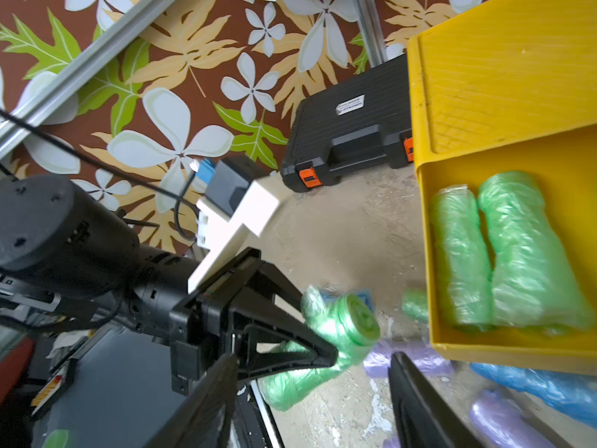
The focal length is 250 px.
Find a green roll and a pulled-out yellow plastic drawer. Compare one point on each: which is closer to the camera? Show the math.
Green roll: pixel (538, 297), depth: about 15.4 cm
Pulled-out yellow plastic drawer: pixel (523, 72), depth: about 20.5 cm
Depths: 15.4 < 20.5
Answer: green roll
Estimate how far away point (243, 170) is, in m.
0.15
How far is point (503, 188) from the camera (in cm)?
19.8
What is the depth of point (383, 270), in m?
0.41
